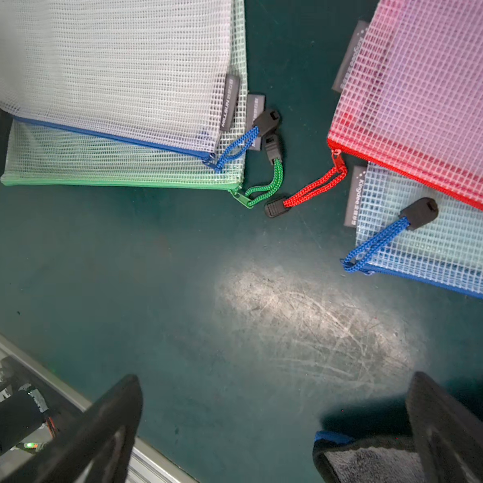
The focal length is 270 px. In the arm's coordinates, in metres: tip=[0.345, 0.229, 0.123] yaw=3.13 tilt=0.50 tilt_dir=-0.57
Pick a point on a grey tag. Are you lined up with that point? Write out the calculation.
Grey tag: pixel (357, 173)
Where the gripper would land: (338, 284)
Offset right in the image: about 0.009 m
Offset up in the image: about 0.073 m
Image right, in the arm's axes = (cos(yaw), sin(yaw)) = (cos(3.13), sin(3.13)) = (-1.000, 0.012)
Image up, in the arm's axes = (-sin(yaw), cos(yaw)) = (-0.012, -1.000)
Move = offset right * image right + offset up * image up = 0.009 * (-1.000, 0.012) + 0.073 * (-0.012, -1.000) = (-0.010, -0.073) m
Goal = tip + move = (0.345, 0.229) + (-0.010, -0.073) = (0.335, 0.156) m
Length of the move = sqrt((-0.010)^2 + (-0.073)^2) = 0.074 m
Lined up (within 0.02 m)? 0.074 >= 0.02, so no
